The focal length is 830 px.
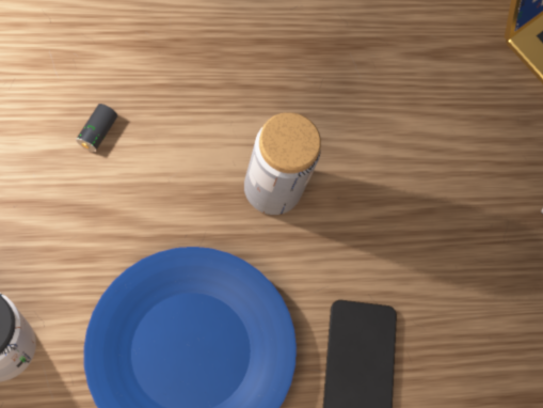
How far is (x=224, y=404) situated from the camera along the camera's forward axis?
89.1 cm

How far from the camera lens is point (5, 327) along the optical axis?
76.4 cm

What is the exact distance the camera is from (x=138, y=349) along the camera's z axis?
35.37 inches

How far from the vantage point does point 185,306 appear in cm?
91.9

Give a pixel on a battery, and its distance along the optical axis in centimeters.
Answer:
(96, 127), 94.8 centimeters

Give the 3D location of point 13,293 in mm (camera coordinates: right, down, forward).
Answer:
(-274, 94, 905)

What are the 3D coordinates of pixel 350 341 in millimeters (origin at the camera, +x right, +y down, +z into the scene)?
(88, 152, 925)

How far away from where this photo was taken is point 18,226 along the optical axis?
3.045 feet

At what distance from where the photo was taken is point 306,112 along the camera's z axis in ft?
3.330

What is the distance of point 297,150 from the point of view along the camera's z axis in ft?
2.744

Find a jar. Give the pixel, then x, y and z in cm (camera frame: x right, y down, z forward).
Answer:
(282, 162), at (1.1, -4.1, 83.0)

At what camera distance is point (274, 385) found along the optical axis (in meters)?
0.891
